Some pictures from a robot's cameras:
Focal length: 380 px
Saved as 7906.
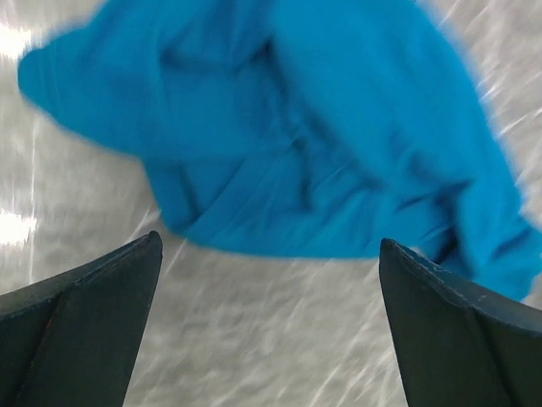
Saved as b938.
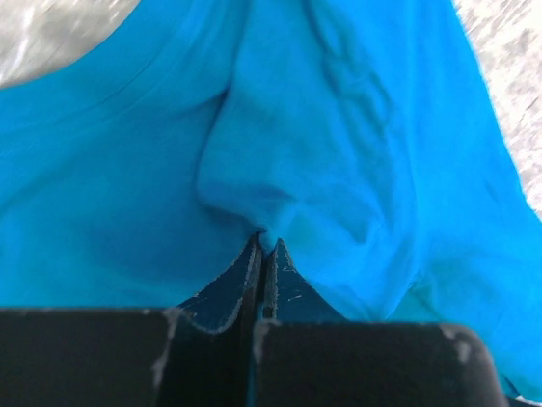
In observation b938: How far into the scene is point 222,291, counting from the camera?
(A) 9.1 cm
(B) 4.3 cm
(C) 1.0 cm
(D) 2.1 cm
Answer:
(A)
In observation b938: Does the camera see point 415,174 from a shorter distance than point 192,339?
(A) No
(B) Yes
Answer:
(A)
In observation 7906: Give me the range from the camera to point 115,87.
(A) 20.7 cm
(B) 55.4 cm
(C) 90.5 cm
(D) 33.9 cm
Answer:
(A)
